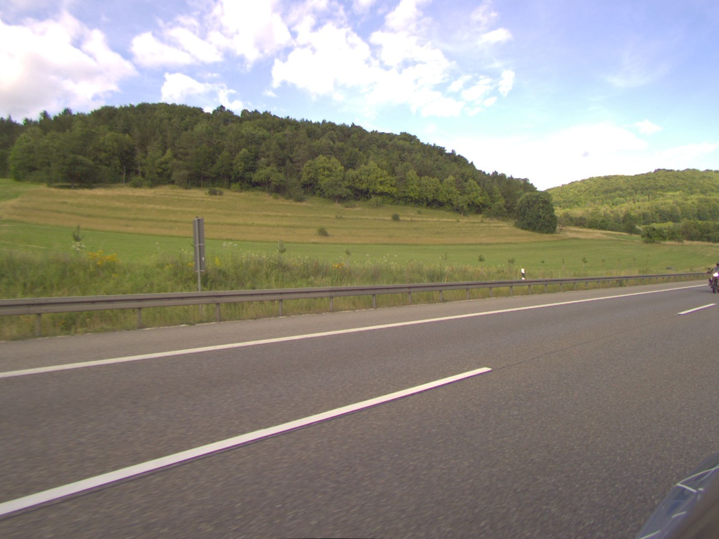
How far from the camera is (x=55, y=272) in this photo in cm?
1290

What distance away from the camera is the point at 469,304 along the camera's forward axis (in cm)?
1665

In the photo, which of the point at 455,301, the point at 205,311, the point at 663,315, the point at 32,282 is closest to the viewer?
the point at 205,311

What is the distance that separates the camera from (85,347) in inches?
296

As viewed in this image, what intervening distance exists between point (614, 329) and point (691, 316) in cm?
479

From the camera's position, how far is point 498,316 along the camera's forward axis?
12.8 m

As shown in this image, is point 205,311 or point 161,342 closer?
point 161,342

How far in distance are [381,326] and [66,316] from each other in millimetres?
7787

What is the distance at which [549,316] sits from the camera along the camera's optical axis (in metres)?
13.3

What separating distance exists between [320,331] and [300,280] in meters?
9.57

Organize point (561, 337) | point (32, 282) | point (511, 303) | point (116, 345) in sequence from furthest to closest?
point (511, 303), point (32, 282), point (561, 337), point (116, 345)

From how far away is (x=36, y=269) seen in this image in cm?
1337

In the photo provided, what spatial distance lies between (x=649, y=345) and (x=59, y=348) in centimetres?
1056

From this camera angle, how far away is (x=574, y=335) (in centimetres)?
959

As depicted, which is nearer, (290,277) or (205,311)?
(205,311)

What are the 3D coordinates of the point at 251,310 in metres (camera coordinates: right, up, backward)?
(-3.42, -1.26, -13.98)

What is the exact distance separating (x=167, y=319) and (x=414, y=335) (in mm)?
6231

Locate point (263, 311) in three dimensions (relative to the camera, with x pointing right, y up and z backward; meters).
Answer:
(-3.03, -1.27, -13.80)

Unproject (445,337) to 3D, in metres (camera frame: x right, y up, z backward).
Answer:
(1.74, -1.34, -9.26)

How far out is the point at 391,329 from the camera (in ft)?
33.1

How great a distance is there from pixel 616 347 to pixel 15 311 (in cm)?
1142

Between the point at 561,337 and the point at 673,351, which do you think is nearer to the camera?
the point at 673,351

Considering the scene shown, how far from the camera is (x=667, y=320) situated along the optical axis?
12.7m
